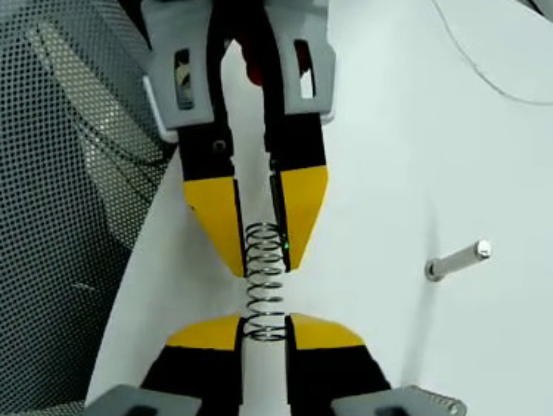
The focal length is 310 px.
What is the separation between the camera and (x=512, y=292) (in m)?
0.192

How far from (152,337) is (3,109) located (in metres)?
0.164

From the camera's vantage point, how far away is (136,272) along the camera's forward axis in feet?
0.619

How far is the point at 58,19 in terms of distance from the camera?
0.125 meters

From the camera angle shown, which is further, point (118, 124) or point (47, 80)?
point (118, 124)

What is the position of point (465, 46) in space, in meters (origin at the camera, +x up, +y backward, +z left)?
(0.196, -0.302, -0.244)

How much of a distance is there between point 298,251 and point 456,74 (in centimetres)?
28.7

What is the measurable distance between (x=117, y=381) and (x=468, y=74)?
0.430 m

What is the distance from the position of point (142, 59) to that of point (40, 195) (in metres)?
0.117

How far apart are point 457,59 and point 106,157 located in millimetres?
374

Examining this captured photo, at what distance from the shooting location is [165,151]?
241 millimetres

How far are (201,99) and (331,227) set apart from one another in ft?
0.419

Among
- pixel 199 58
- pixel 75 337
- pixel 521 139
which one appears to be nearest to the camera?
pixel 199 58

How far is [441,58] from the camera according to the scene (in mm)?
286

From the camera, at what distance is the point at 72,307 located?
0.182 metres

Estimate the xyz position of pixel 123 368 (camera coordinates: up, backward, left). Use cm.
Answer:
(-10.6, -16.4, 9.6)

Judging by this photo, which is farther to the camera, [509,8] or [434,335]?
[509,8]

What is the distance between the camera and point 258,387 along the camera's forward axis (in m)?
0.167

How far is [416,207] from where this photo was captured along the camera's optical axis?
0.710 ft

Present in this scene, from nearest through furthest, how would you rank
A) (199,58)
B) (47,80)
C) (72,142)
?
1. (199,58)
2. (47,80)
3. (72,142)

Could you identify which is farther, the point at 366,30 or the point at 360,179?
the point at 366,30

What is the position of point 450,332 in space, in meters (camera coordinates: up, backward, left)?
(-0.091, -0.182, -0.121)

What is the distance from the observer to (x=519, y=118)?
263 mm
